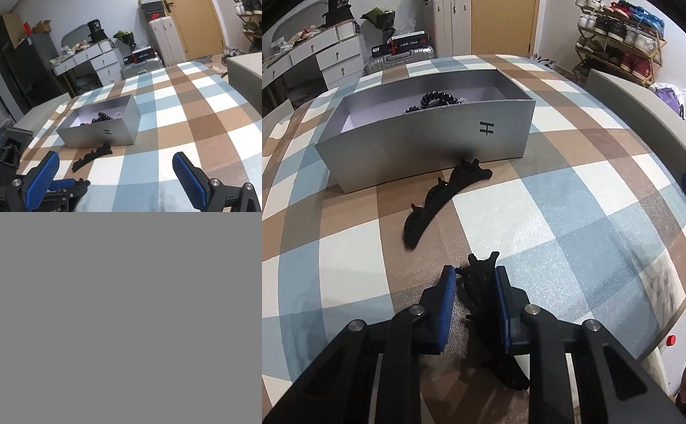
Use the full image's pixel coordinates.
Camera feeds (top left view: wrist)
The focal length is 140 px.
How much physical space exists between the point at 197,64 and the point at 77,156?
0.556 metres

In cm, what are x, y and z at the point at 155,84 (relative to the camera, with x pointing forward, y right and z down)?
(49.8, 8.9, -7.9)

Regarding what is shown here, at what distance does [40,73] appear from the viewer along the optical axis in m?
1.809

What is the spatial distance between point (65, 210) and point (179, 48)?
176.0cm

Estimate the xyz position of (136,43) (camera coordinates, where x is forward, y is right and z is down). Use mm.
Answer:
(2003, 108, -976)

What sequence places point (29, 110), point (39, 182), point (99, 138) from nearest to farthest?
point (39, 182), point (99, 138), point (29, 110)

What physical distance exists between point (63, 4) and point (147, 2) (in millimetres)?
1436

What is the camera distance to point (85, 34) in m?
1.891

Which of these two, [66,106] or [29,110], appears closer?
[66,106]

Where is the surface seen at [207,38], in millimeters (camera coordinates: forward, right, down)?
(1815, 1273, -1108)

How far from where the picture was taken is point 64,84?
205.6cm

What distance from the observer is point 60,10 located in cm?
173.8

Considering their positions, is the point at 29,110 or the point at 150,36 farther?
the point at 29,110

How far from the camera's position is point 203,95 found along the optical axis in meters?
0.320

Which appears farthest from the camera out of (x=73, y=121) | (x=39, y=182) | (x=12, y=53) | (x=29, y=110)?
(x=29, y=110)

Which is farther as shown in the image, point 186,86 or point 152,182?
point 186,86

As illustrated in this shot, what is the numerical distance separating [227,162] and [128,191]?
151 mm

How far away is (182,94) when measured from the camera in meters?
0.363

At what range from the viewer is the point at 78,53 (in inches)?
65.71

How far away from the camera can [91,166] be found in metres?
0.246

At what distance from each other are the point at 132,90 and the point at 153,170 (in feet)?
1.179

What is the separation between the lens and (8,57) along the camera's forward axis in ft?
5.708

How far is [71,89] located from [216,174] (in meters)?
2.268
